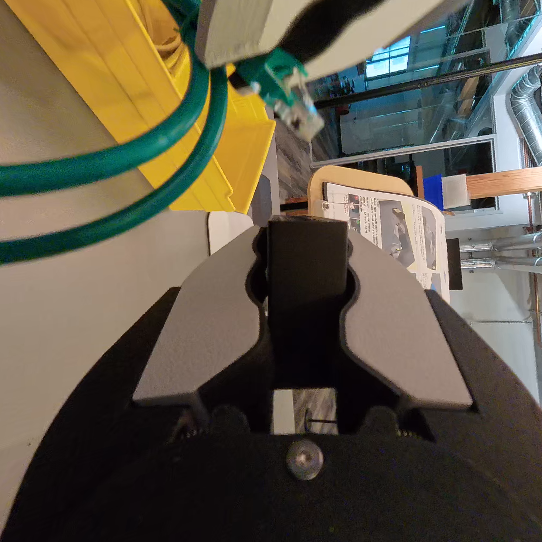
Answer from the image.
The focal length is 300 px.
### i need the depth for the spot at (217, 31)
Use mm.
80 mm.

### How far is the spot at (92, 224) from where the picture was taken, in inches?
3.3 in from the camera.

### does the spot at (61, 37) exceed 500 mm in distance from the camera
no

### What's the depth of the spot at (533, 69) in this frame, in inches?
I'd estimate 98.7 in.

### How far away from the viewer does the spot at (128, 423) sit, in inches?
Its depth is about 2.5 in.

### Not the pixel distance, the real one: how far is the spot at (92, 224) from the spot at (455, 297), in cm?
Around 499.5 cm.

